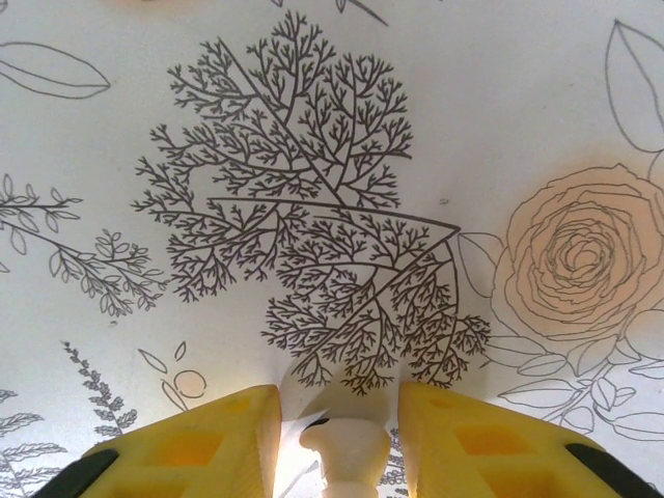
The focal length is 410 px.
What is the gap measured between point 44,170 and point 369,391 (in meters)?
0.082

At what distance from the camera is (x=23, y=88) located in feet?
0.239

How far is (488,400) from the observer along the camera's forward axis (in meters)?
0.094

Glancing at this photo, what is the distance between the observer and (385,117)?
0.076 metres

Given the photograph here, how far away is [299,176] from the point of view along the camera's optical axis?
0.258 feet

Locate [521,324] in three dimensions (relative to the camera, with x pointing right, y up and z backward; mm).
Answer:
(41, -17, -89)

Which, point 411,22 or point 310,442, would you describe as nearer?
point 411,22

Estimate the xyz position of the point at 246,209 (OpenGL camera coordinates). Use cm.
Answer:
(-1.8, 0.8, -8.0)

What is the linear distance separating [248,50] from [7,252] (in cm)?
6.4

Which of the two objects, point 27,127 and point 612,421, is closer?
point 27,127

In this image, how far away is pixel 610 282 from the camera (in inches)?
3.41

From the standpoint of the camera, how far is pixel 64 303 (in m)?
0.085

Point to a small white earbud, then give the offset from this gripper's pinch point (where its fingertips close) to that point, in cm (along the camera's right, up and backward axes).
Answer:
[348, 448], offset (0.2, -1.0, 0.1)

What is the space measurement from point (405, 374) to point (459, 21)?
0.237 feet

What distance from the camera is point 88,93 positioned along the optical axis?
7.3 centimetres

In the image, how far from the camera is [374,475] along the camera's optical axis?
9.2cm

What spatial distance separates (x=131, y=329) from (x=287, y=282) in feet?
0.118
